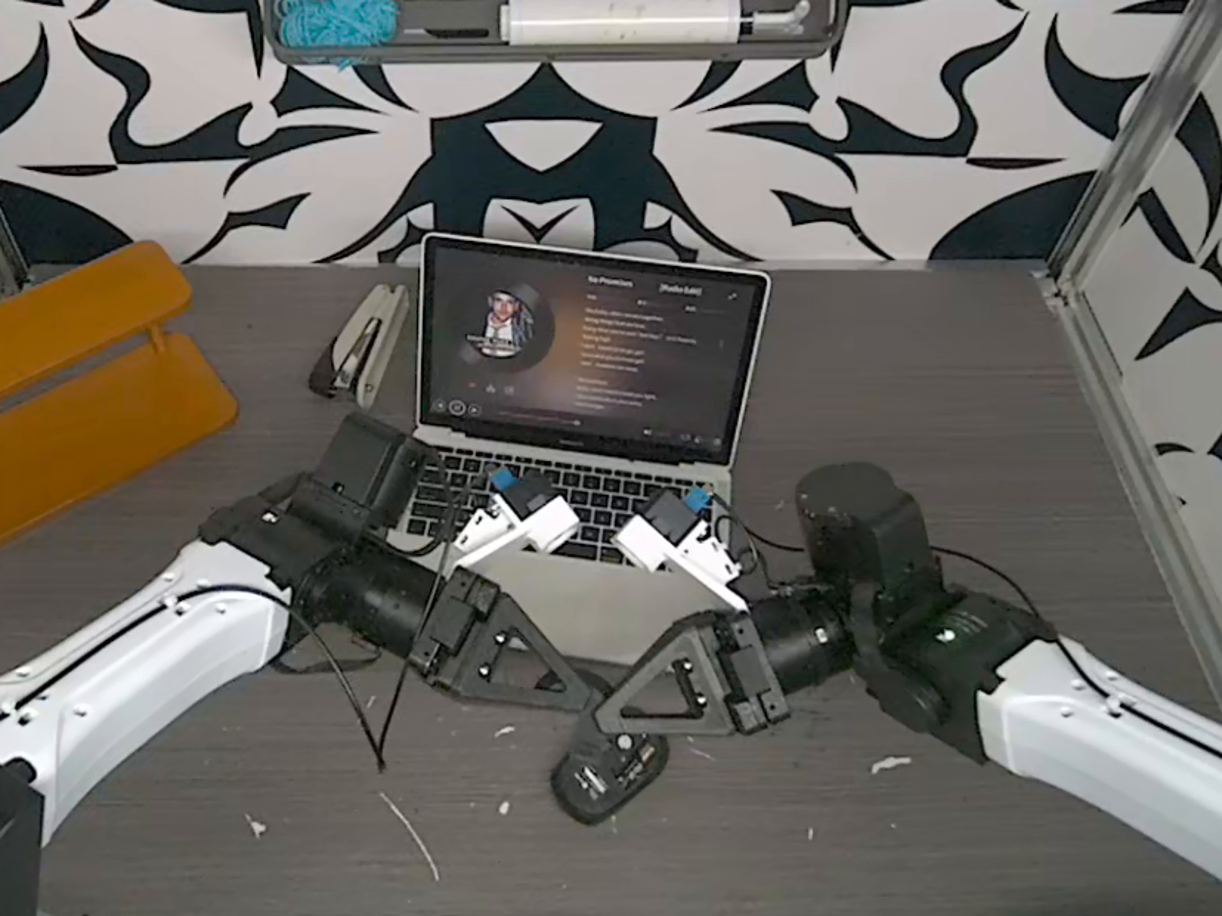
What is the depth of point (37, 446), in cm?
105.8
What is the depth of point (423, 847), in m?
0.843
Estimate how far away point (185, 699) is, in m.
0.535
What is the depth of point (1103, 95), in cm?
109.7
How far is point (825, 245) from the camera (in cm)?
123.9
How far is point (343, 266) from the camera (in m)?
1.254
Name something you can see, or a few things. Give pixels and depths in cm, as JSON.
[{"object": "orange two-tier stand", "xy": [16, 404], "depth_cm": 109.1}, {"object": "black silver stapler", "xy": [361, 359], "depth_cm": 110.3}, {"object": "white roll", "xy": [627, 16], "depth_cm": 90.9}, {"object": "teal scrubber ball", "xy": [345, 16], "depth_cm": 92.0}]
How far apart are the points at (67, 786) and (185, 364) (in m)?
0.708
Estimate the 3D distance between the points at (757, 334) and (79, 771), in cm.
67.8
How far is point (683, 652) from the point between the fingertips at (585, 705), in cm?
6.7
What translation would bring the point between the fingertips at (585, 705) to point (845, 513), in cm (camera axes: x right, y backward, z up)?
14.2, 4.1, 12.0
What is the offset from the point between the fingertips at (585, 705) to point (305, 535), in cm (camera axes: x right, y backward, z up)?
-16.2, 3.6, 10.7
